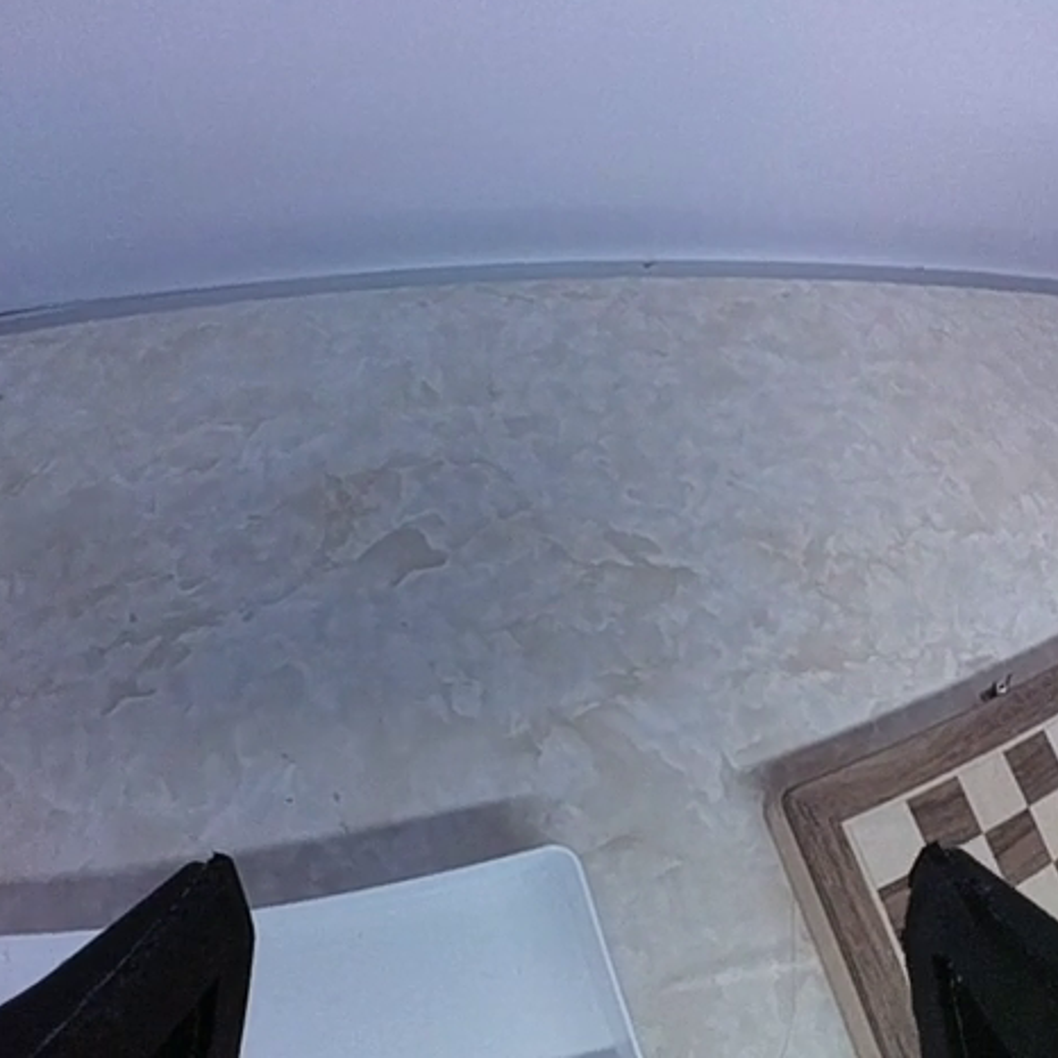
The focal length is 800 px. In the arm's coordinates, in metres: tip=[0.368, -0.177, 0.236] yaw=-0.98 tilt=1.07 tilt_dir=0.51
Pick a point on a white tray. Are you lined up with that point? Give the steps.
White tray: pixel (477, 961)
Going straight down, the gripper lands at: (491, 975)
Gap right in the picture ≈ -0.006 m
Gap up in the picture ≈ 0.006 m
Picture right, in the arm's axes = (cos(yaw), sin(yaw)) = (cos(-0.98), sin(-0.98)) = (0.557, -0.830)
Picture up, in the arm's axes = (-sin(yaw), cos(yaw)) = (0.830, 0.557)
Move = gap right × picture right + gap up × picture up = -0.006 × (0.557, -0.830) + 0.006 × (0.830, 0.557) = (0.002, 0.008) m
Target = tip + move = (0.368, -0.177) + (0.002, 0.008) = (0.370, -0.169) m
Distance to move = √(0.002² + 0.008²) = 0.008 m
Lined up (within 0.02 m)? 0.008 < 0.02, so yes
